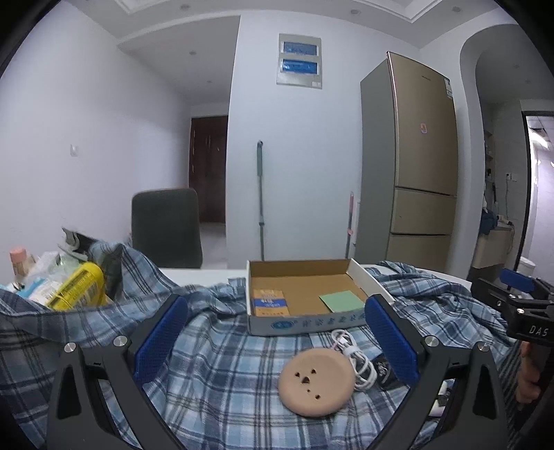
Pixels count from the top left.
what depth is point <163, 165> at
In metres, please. 2.82 m.
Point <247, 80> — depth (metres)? 1.22 m.
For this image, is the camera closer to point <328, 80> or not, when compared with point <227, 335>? No.
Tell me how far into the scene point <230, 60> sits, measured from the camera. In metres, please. 1.96 m.
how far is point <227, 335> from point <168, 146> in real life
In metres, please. 3.43 m.
